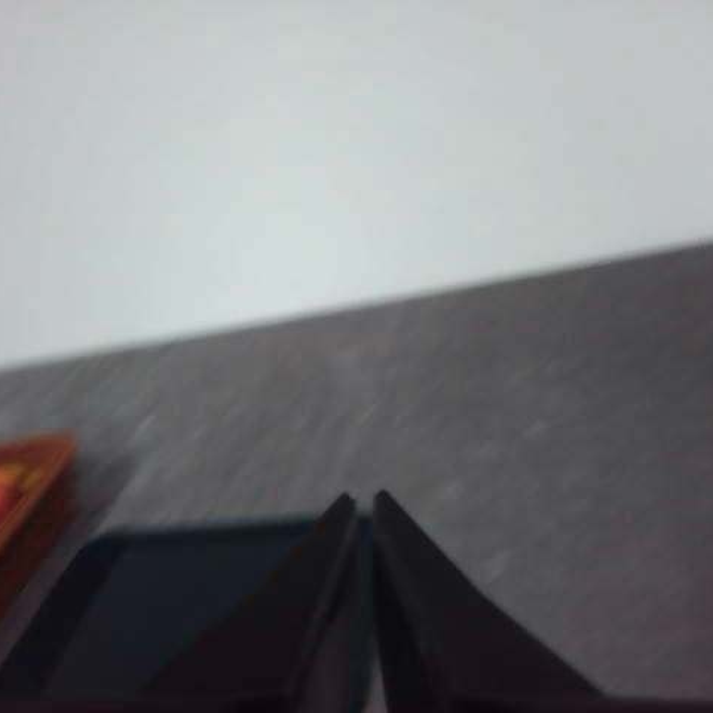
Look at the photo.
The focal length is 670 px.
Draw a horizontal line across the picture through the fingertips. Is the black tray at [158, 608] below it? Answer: Yes.
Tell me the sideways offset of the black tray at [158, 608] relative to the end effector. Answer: Roughly 14.3 cm left for the black tray at [158, 608].
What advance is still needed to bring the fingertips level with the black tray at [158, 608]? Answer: Looks like 27.2 cm.
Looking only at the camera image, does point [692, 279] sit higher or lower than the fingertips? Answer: Point [692, 279] is higher in the camera image.
